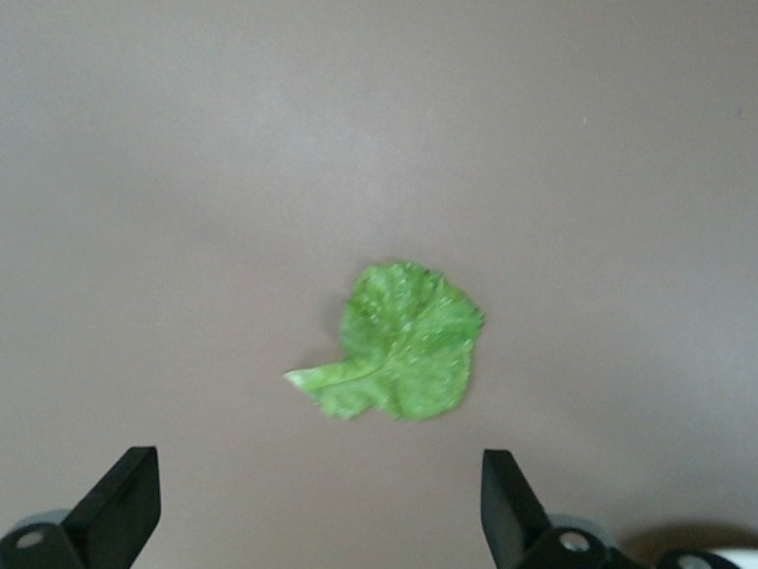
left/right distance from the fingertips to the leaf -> 5.6 centimeters right.
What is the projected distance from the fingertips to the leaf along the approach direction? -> 28.2 centimeters.
